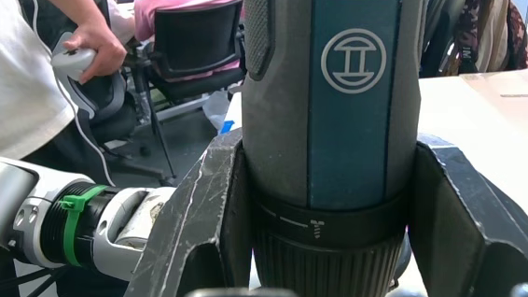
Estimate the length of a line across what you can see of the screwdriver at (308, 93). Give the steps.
Physical span ≈ 3.4 cm
Edges: (242, 93), (419, 94)
Span in pixels = √((419 − 242)² + (94 − 93)²) = 177 px
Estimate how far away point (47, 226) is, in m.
0.23
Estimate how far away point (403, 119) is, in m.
0.07
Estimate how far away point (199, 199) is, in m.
0.06
